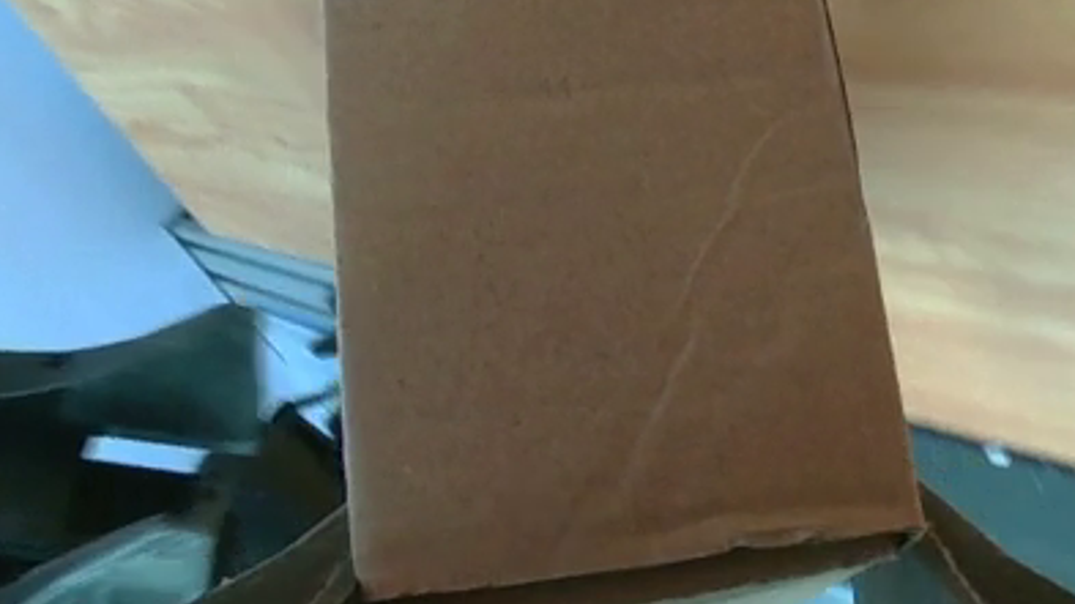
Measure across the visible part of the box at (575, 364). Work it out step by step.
Physical span ≈ 4.7 cm
Edge pixels: (346, 381), (886, 342)
Apparent span = √((886 − 346)² + (381 − 342)²) = 541 px
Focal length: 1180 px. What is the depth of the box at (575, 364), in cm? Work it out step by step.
Distance from the camera = focal length × physical span ÷ apparent span = 1180 × 4.7 ÷ 541 = 10.3 cm
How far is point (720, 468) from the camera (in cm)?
9.8
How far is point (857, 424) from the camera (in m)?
0.101
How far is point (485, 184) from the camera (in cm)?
10.4
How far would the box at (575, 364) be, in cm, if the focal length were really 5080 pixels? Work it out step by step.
Distance from the camera = focal length × physical span ÷ apparent span = 5080 × 4.7 ÷ 541 = 44.1 cm
